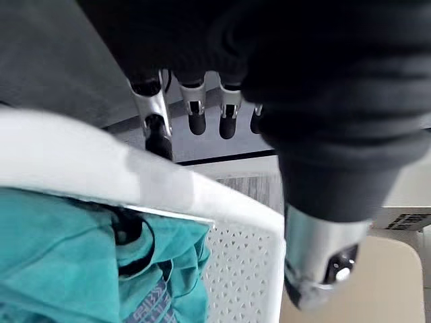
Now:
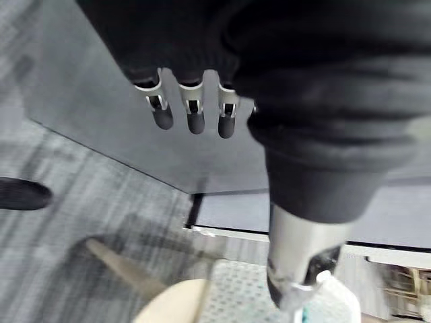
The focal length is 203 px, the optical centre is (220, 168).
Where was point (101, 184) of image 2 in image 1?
out of view
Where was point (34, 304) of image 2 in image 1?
out of view
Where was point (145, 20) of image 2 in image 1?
on the gripper
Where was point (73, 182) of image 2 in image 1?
out of view
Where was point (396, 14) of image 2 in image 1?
on the gripper
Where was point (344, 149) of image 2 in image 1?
on the gripper
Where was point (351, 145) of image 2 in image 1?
on the gripper
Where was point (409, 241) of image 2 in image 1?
hidden
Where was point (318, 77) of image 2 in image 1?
on the gripper
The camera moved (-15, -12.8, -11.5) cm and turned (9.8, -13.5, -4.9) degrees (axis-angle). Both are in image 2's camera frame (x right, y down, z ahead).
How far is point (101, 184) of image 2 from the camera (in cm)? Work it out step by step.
Same point in image 1: out of view, so can't triangulate
Depth by eye ≈ 60.9 cm
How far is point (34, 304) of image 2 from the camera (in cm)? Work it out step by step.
Same point in image 1: out of view, so can't triangulate
Depth by eye ≈ 47.6 cm
